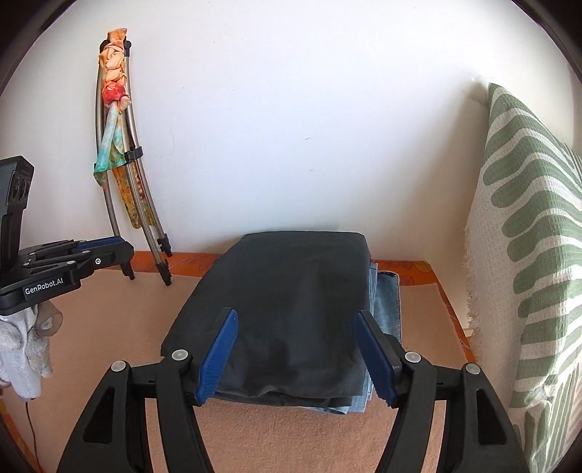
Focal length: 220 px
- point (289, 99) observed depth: 29.3 centimeters
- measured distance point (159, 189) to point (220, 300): 27.4 centimeters
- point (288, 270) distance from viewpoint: 31.5 centimeters
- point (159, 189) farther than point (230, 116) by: 7.4 centimeters
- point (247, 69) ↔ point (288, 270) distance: 32.0 centimeters
